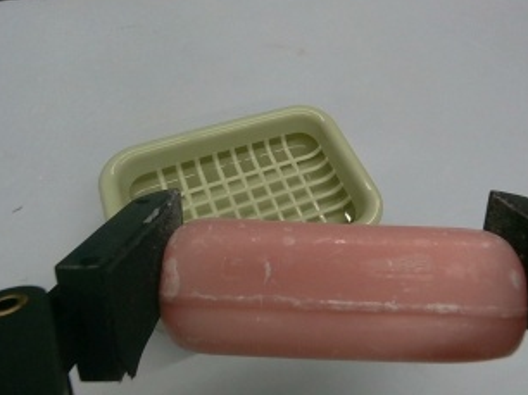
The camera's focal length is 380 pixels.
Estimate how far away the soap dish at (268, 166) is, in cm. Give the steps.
True span ≈ 12.2 cm
Opposite edges: (109, 161), (361, 166)
Span in pixels = sqrt((361 - 109)^2 + (166 - 161)^2) = 252 px
Depth = focal length * true span / span in pixels = 380 * 12.2 / 252 = 18.4 cm
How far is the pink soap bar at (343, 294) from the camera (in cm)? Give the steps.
True span ≈ 2.3 cm
Opposite edges: (341, 357), (347, 224)
Span in pixels = sqrt((347 - 341)^2 + (357 - 224)^2) = 133 px
Depth = focal length * true span / span in pixels = 380 * 2.3 / 133 = 6.6 cm
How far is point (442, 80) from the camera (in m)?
0.282
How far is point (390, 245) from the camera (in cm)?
6.8
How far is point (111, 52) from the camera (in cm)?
26.3
